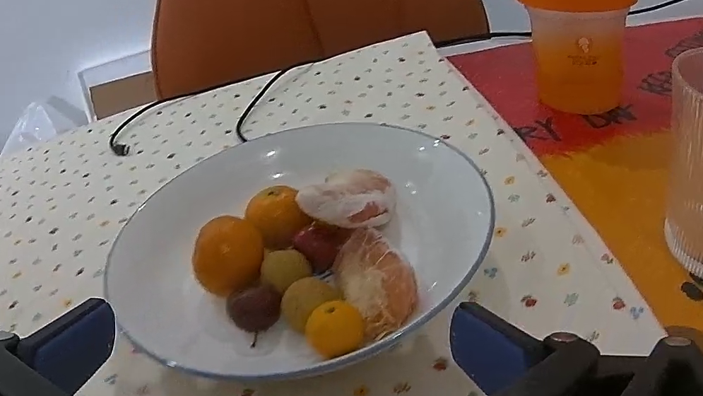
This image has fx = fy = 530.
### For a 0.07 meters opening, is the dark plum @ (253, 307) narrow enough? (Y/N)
Y

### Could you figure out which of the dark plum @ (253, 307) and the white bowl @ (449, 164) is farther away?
the white bowl

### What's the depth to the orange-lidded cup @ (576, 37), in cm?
around 33.8 centimeters

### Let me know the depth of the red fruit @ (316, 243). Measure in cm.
around 27.3 centimeters

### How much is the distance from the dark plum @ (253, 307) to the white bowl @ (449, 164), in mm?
around 136 millimeters

